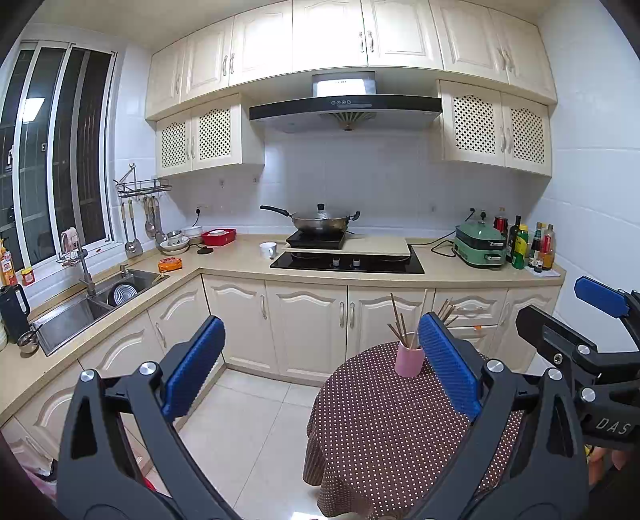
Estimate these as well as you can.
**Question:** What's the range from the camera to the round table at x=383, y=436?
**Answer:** That's 1.4 ft.

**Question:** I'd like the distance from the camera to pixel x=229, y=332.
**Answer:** Pixel x=229, y=332 sits about 4.3 ft away.

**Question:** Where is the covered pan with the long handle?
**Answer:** On the stove, under the range hood

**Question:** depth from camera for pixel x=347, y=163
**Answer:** It's about 4.8 ft away.

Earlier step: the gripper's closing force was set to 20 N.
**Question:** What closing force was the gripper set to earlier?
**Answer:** The gripper's closing force was set to 20 N.

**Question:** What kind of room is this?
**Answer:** It is a kitchen with cream cabinets and white walls.

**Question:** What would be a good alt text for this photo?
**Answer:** A robot's grippers with blue pads reach into a tidy kitchen with cream cabinets and a cloth-covered round table.

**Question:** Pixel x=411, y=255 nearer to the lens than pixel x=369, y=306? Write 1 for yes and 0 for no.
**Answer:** 0

